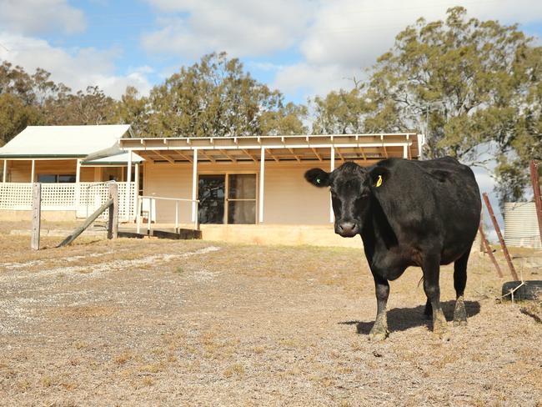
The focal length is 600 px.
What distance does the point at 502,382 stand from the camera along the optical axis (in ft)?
14.2

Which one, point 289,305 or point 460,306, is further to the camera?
point 289,305

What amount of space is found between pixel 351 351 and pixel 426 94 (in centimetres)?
3096

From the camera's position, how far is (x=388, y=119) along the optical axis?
3634cm

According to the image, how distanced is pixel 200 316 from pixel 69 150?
2165 cm

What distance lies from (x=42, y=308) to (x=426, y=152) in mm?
29693

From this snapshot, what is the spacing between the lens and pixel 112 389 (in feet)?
13.8

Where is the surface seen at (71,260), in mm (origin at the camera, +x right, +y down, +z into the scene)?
(-4115, 1177, 12461)

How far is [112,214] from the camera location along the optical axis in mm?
16953

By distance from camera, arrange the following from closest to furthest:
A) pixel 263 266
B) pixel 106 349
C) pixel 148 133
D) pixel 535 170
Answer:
1. pixel 106 349
2. pixel 535 170
3. pixel 263 266
4. pixel 148 133

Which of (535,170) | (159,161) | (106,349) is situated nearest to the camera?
(106,349)

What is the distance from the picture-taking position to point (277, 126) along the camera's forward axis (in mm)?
40125

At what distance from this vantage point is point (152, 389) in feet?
13.7

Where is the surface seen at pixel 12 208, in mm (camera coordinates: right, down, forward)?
(-10979, 230, 25641)

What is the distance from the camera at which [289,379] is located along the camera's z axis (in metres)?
4.43

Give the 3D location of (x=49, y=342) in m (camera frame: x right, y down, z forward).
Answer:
(-2.08, 1.31, 5.69)

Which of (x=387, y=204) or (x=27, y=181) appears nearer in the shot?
(x=387, y=204)

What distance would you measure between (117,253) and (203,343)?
8.65 metres

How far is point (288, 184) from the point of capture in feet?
80.2

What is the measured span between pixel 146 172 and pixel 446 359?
21948mm

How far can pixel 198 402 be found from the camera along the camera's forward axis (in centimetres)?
390

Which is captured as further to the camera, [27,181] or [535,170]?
[27,181]

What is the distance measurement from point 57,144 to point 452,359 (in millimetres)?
26754
